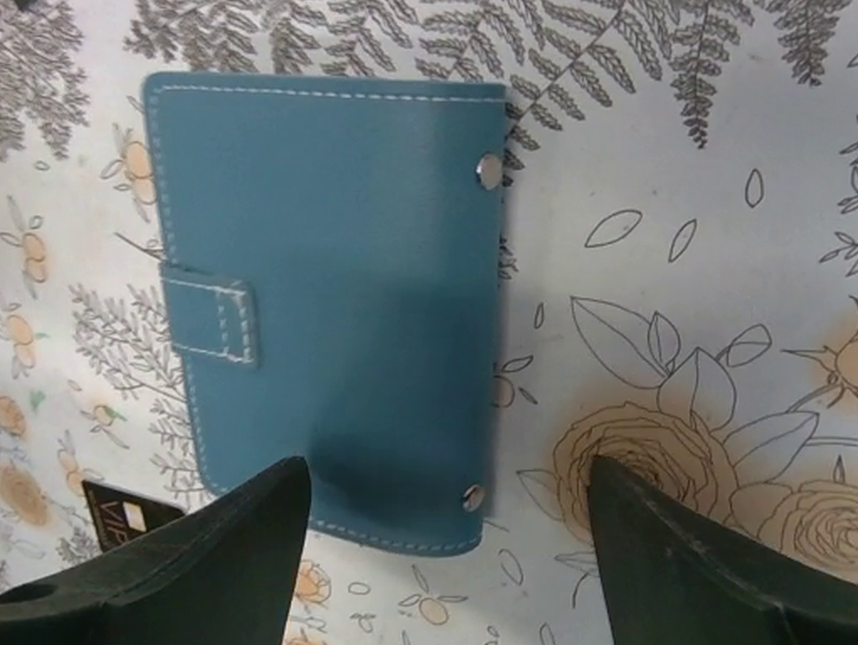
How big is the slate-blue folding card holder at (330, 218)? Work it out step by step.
Real span ≈ 8.6 cm
Edge pixels: (311, 469), (326, 78)
Span in the image = √((326 − 311)² + (469 − 78)²) = 391 px
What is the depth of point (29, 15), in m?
0.174
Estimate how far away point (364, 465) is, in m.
0.152
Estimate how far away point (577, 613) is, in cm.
17.0
